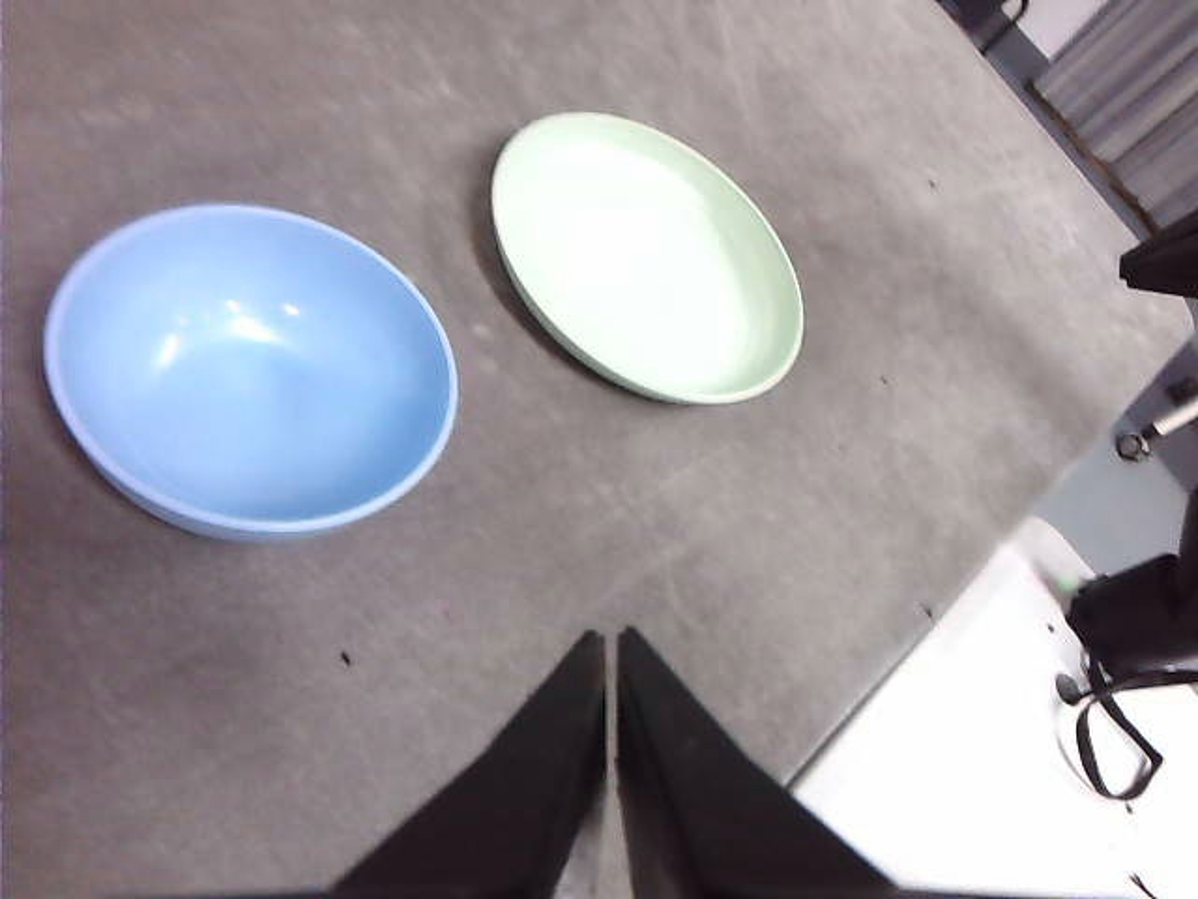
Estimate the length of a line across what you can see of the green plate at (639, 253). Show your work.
Actual size ≈ 19.8 cm
Opposite edges: (518, 133), (770, 386)
Size in the image = √((770 - 518)² + (386 - 133)²) = 357 px
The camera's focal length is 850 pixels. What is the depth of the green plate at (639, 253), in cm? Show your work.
Distance from the camera = focal length · actual size / size in the image = 850 · 19.8 / 357 = 47.1 cm
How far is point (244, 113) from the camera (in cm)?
42.0
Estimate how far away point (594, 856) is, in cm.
33.4
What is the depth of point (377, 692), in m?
0.322
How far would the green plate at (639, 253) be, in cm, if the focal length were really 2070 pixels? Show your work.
Distance from the camera = focal length · actual size / size in the image = 2070 · 19.8 / 357 = 114.8 cm
